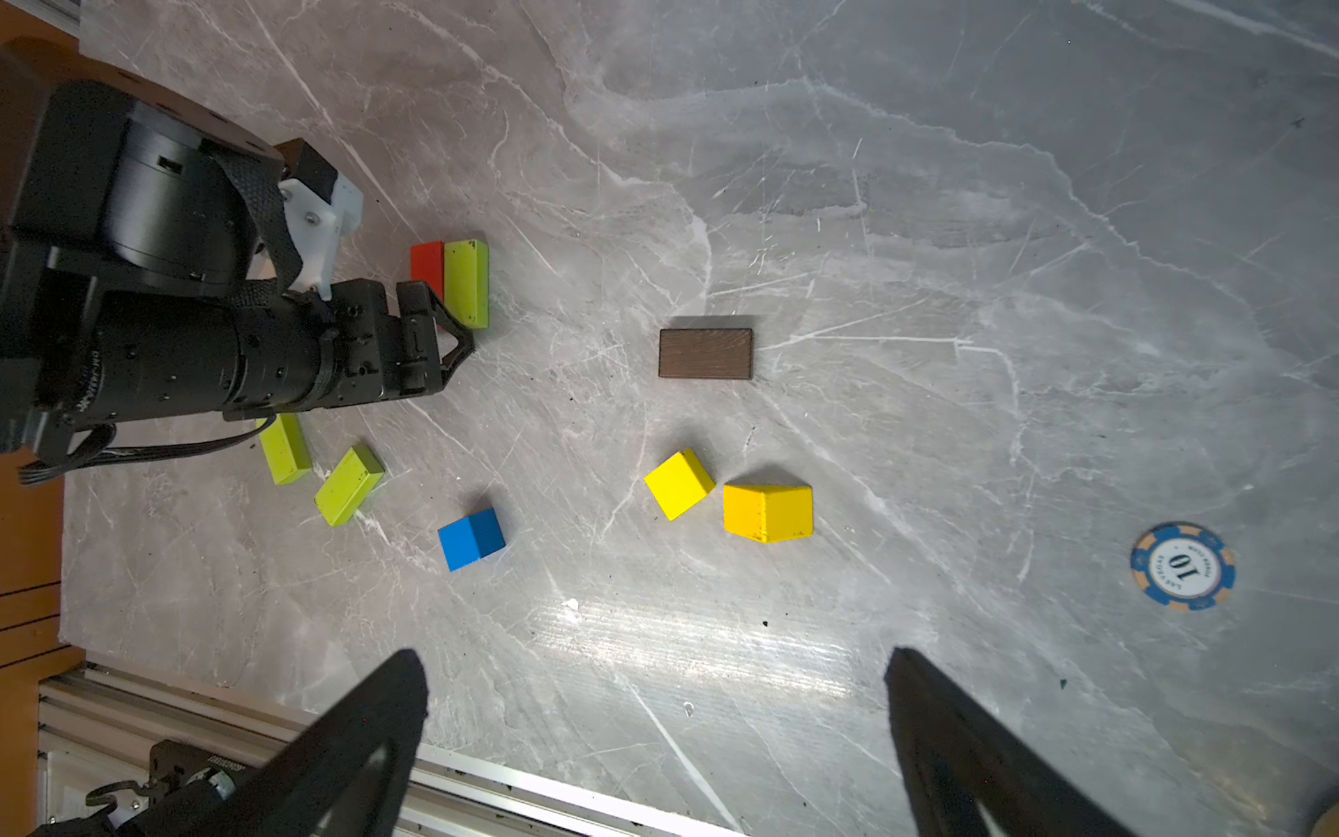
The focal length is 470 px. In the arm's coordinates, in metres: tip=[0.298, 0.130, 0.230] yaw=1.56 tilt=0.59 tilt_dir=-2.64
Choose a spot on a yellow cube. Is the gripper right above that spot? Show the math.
Yellow cube: pixel (681, 483)
Spot straight below the gripper: (752, 508)
Error right in the picture ≈ -0.042 m
Error up in the picture ≈ 0.014 m
Picture right, in the arm's axes = (cos(yaw), sin(yaw)) = (cos(1.56), sin(1.56)) = (0.011, 1.000)
Picture up, in the arm's axes = (-sin(yaw), cos(yaw)) = (-1.000, 0.011)
Move = error right · picture right + error up · picture up = -0.042 · (0.011, 1.000) + 0.014 · (-1.000, 0.011) = (-0.014, -0.042) m
Goal = tip + move = (0.298, 0.130) + (-0.014, -0.042) = (0.284, 0.088) m
Length of the move = √((-0.014)² + (-0.042)²) = 0.044 m
Lined up (within 0.02 m)? 0.044 ≥ 0.02, so no
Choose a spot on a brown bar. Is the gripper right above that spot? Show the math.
Brown bar: pixel (699, 353)
Spot straight below the gripper: (752, 508)
Error right in the picture ≈ -0.033 m
Error up in the picture ≈ 0.090 m
Picture right, in the arm's axes = (cos(yaw), sin(yaw)) = (cos(1.56), sin(1.56)) = (0.011, 1.000)
Picture up, in the arm's axes = (-sin(yaw), cos(yaw)) = (-1.000, 0.011)
Move = error right · picture right + error up · picture up = -0.033 · (0.011, 1.000) + 0.090 · (-1.000, 0.011) = (-0.090, -0.032) m
Goal = tip + move = (0.298, 0.130) + (-0.090, -0.032) = (0.208, 0.098) m
Length of the move = √((-0.090)² + (-0.032)²) = 0.096 m
Lined up (within 0.02 m)? 0.096 ≥ 0.02, so no
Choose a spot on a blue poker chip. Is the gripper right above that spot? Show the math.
Blue poker chip: pixel (1183, 565)
Spot straight below the gripper: (752, 508)
Error right in the picture ≈ 0.211 m
Error up in the picture ≈ -0.021 m
Picture right, in the arm's axes = (cos(yaw), sin(yaw)) = (cos(1.56), sin(1.56)) = (0.011, 1.000)
Picture up, in the arm's axes = (-sin(yaw), cos(yaw)) = (-1.000, 0.011)
Move = error right · picture right + error up · picture up = 0.211 · (0.011, 1.000) + (-0.021) · (-1.000, 0.011) = (0.023, 0.211) m
Goal = tip + move = (0.298, 0.130) + (0.023, 0.211) = (0.321, 0.341) m
Length of the move = √(0.023² + 0.211²) = 0.212 m
Lined up (within 0.02 m)? 0.212 ≥ 0.02, so no
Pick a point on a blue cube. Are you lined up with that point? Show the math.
Blue cube: pixel (471, 538)
Spot straight below the gripper: (752, 508)
Error right in the picture ≈ -0.195 m
Error up in the picture ≈ -0.027 m
Picture right, in the arm's axes = (cos(yaw), sin(yaw)) = (cos(1.56), sin(1.56)) = (0.011, 1.000)
Picture up, in the arm's axes = (-sin(yaw), cos(yaw)) = (-1.000, 0.011)
Move = error right · picture right + error up · picture up = -0.195 · (0.011, 1.000) + (-0.027) · (-1.000, 0.011) = (0.025, -0.195) m
Goal = tip + move = (0.298, 0.130) + (0.025, -0.195) = (0.323, -0.065) m
Length of the move = √(0.025² + (-0.195)²) = 0.197 m
Lined up (within 0.02 m)? 0.197 ≥ 0.02, so no
